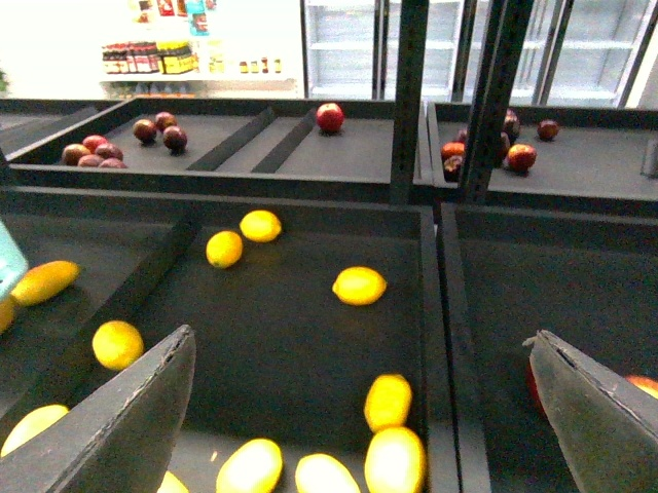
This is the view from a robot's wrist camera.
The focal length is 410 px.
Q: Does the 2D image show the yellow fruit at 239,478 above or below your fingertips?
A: below
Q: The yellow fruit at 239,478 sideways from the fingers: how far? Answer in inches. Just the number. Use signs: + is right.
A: -4.2
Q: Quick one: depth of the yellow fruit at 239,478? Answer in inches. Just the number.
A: 17.2
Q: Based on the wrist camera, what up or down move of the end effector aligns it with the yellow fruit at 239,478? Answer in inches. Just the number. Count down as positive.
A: 14.2
